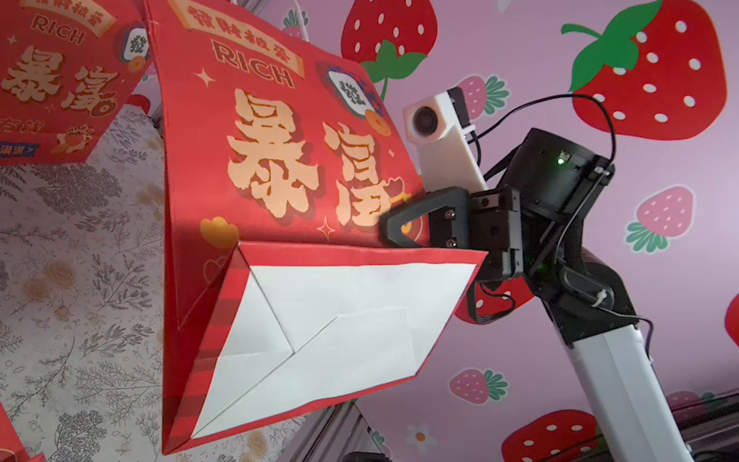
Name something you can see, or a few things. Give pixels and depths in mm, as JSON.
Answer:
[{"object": "bag", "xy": [287, 162], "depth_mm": 218}]

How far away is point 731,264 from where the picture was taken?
62.9cm

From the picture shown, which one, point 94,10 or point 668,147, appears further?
point 668,147

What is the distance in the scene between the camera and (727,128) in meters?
0.613

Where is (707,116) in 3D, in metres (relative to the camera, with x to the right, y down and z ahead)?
(0.416, -0.133, 0.616)

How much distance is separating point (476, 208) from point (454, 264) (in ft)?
0.268

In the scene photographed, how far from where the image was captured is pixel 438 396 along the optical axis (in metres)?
0.756

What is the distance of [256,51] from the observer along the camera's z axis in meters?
0.248

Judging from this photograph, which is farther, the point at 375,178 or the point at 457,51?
the point at 457,51

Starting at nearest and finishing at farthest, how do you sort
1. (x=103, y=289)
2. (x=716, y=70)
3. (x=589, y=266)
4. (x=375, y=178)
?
(x=375, y=178)
(x=589, y=266)
(x=103, y=289)
(x=716, y=70)

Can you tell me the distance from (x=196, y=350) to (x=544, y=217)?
0.287m

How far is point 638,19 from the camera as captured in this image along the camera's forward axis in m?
0.625

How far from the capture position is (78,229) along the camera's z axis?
0.484m

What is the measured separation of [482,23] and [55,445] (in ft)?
2.527

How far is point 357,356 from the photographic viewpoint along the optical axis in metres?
0.227

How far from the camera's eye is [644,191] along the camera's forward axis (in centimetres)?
64.4

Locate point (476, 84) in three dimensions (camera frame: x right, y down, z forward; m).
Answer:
(0.159, -0.215, 0.692)

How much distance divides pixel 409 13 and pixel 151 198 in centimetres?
53.3
